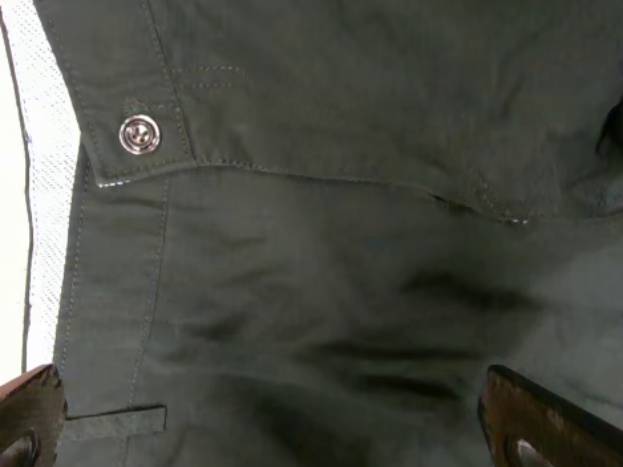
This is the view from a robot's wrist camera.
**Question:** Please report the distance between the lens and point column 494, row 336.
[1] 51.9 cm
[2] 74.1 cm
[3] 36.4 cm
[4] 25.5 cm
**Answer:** 4

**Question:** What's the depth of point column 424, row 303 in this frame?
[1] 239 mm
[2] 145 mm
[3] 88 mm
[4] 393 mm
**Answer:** 1

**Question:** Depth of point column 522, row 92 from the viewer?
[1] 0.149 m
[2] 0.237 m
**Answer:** 2

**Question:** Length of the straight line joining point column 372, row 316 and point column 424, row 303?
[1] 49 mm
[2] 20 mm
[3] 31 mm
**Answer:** 3

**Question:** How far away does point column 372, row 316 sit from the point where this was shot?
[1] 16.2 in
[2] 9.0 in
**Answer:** 2

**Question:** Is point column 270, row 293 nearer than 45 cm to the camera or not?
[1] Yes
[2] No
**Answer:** 1

